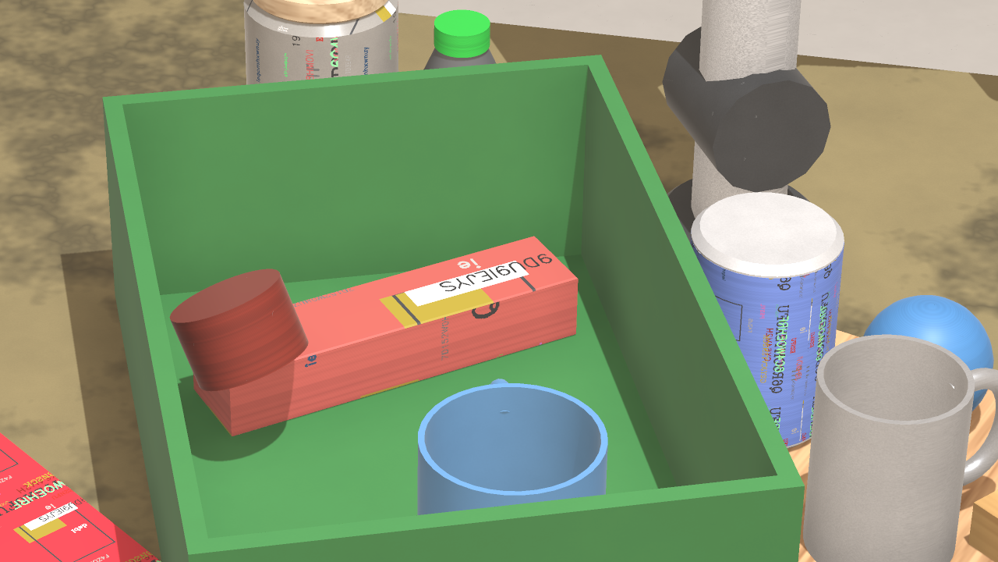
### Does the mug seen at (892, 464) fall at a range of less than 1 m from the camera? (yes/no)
no

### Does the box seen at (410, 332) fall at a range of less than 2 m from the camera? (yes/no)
yes

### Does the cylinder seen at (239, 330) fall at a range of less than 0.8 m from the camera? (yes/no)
no

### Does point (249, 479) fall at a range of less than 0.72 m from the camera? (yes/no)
no

